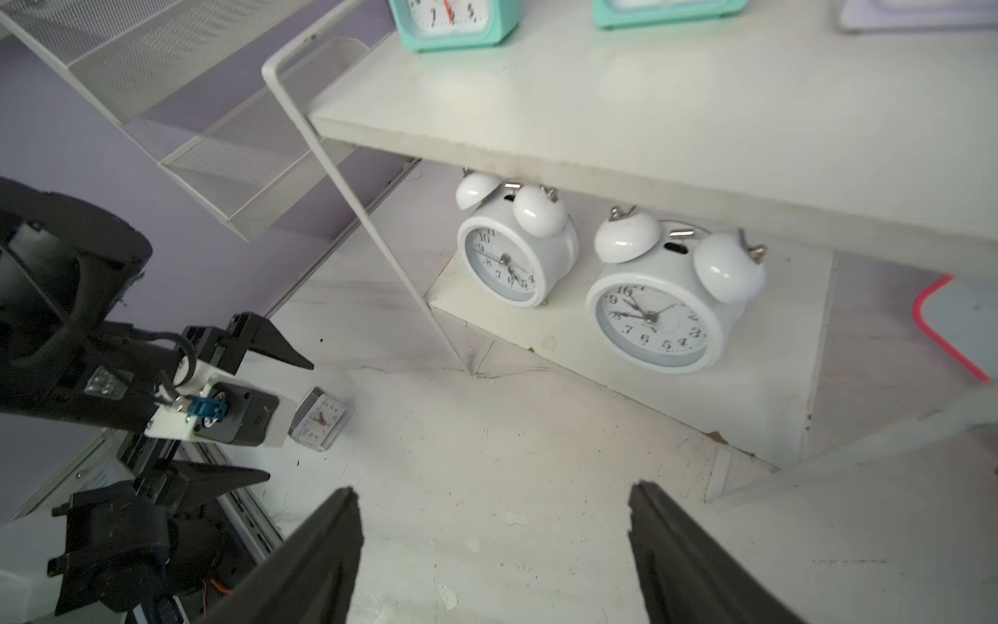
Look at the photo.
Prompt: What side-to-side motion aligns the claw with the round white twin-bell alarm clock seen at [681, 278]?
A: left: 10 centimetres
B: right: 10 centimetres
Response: B

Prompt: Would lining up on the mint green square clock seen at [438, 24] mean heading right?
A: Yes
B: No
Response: B

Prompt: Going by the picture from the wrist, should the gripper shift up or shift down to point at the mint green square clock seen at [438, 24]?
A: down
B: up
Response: B

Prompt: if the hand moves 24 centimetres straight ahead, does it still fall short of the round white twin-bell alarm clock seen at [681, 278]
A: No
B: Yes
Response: A

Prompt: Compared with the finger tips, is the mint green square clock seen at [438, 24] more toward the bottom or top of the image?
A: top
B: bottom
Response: A

